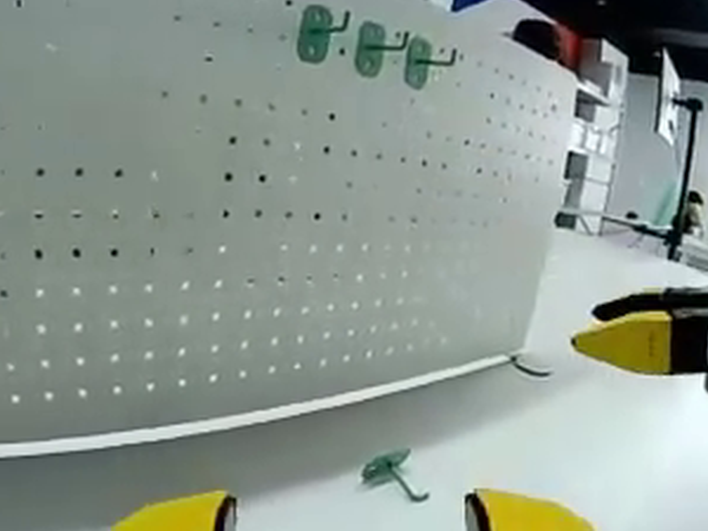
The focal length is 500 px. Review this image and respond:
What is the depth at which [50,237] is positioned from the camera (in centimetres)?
27.1

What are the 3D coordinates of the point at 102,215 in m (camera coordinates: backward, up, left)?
(-0.288, 0.031, 0.159)

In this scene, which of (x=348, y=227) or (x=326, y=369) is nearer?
(x=348, y=227)

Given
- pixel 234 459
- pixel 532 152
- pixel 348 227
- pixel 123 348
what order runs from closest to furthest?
pixel 123 348
pixel 234 459
pixel 348 227
pixel 532 152

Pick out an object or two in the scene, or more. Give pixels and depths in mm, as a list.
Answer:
- green hook (392,473): 355 mm
- white pegboard (126,159): 286 mm

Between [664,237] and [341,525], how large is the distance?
7.573 feet

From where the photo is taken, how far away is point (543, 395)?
1.745 ft

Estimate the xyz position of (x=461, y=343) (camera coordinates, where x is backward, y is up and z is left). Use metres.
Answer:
(-0.546, -0.087, -0.120)

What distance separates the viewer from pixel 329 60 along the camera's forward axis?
13.66 inches

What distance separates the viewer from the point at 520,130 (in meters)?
0.501

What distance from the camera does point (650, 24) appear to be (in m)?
3.827

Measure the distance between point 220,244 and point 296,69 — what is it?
0.135 metres

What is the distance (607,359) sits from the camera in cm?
21.2

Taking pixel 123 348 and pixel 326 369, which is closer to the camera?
pixel 123 348

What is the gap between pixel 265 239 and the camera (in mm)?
363

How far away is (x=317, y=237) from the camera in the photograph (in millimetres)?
389

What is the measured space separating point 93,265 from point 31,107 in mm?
109

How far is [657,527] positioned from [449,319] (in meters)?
0.299
